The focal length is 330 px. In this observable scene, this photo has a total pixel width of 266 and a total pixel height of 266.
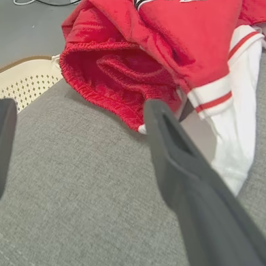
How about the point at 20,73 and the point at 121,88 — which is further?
the point at 20,73

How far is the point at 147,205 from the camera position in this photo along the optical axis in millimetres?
221

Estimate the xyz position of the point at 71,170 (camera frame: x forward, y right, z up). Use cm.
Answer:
(24.3, -4.5, -2.7)

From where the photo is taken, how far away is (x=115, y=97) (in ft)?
0.876

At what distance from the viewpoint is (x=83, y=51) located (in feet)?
0.894

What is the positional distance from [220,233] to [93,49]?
218 millimetres

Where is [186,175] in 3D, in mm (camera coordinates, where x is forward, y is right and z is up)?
(79, 12, -9)

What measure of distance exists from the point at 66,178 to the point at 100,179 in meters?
0.024

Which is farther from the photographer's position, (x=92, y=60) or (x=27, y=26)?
(x=27, y=26)

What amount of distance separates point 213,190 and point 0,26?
121.2 centimetres

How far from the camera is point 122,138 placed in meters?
0.257

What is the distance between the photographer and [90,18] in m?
0.269

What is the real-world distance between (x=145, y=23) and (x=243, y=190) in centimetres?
13.1

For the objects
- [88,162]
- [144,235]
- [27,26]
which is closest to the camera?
[144,235]

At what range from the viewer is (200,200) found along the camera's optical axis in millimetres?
74

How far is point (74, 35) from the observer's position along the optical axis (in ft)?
0.893

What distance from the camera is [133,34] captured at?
232 mm
